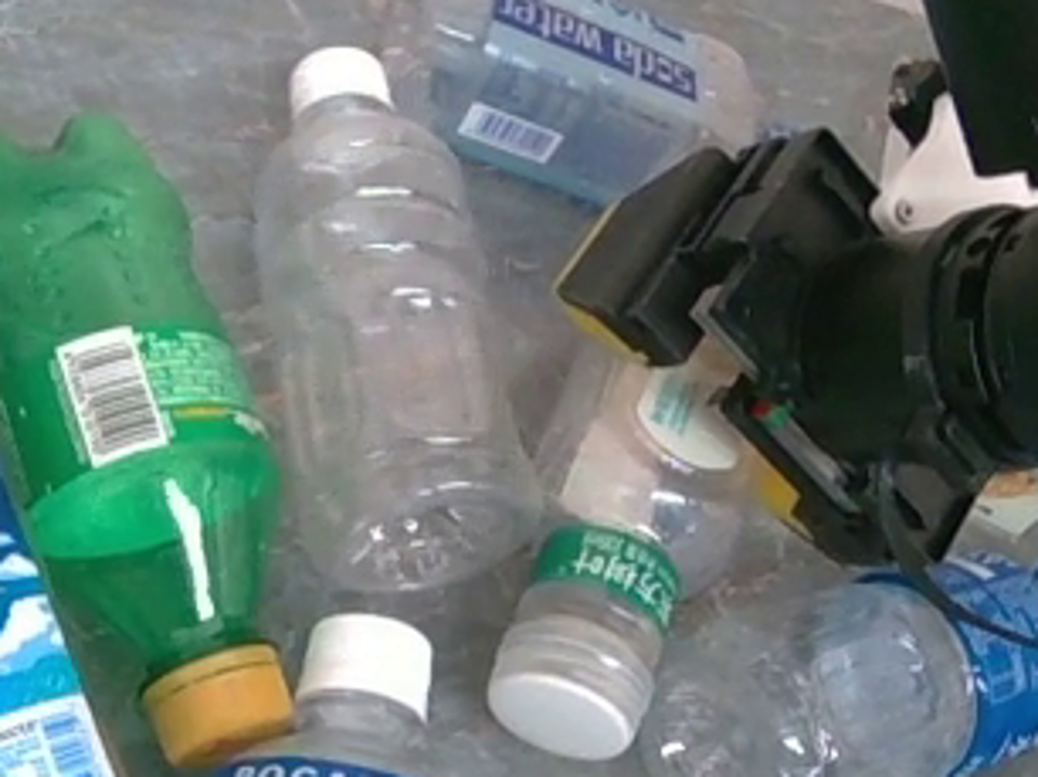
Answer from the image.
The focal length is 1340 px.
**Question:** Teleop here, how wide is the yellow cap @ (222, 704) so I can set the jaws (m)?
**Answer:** Around 0.029 m, I'd say.

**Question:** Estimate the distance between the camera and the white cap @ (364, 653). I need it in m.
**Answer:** 0.307 m, roughly.

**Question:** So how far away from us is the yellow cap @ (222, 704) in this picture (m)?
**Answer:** It's roughly 0.289 m from the lens.

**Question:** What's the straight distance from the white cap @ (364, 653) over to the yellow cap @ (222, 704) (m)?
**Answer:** Straight line: 0.035 m.

